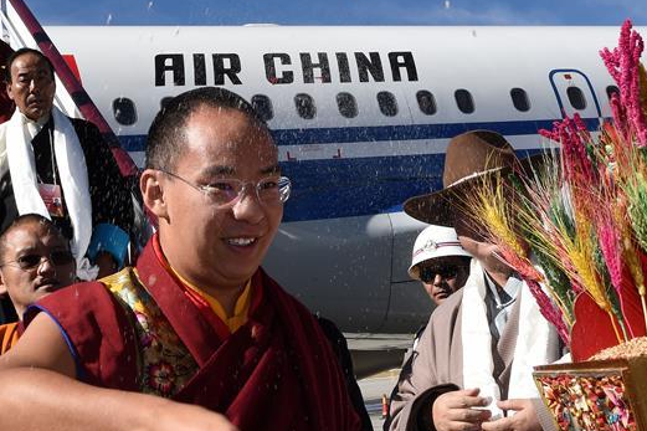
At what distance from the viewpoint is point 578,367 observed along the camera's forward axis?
2.16 meters

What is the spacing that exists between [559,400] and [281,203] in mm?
754

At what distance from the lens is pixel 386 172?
43.1 feet

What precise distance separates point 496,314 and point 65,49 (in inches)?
383

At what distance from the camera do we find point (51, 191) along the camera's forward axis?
5.25 meters

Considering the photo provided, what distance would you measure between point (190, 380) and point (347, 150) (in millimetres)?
10957

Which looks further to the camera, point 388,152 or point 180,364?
point 388,152

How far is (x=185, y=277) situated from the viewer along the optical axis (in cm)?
213

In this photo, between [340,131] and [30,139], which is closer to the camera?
[30,139]

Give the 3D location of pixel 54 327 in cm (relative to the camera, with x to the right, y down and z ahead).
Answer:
(-48, 20, 193)

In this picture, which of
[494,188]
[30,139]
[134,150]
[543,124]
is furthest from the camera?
[543,124]

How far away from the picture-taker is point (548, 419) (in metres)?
2.75

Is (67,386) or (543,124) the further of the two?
(543,124)

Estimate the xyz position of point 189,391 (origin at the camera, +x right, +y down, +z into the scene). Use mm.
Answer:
(-241, 317, 1944)

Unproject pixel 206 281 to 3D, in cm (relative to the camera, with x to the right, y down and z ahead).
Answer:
(-23, 13, 211)

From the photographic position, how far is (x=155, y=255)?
2.17 meters

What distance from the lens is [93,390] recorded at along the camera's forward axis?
5.58 ft

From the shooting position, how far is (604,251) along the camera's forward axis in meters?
2.31

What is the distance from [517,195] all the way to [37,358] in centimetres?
175

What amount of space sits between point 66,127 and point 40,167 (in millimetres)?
271

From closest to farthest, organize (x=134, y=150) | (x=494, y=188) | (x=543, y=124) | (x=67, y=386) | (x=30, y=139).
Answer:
1. (x=67, y=386)
2. (x=494, y=188)
3. (x=30, y=139)
4. (x=134, y=150)
5. (x=543, y=124)

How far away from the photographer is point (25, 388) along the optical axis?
174 centimetres

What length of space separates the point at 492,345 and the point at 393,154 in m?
9.72
